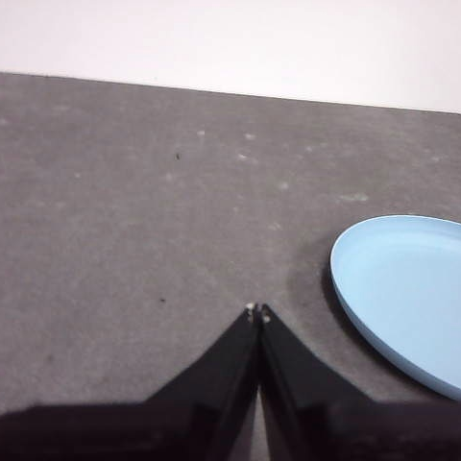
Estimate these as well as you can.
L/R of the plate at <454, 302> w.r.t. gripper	Right.
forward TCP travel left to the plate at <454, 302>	19.0 cm.
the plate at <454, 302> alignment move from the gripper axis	Right 14.9 cm, down 9.7 cm.
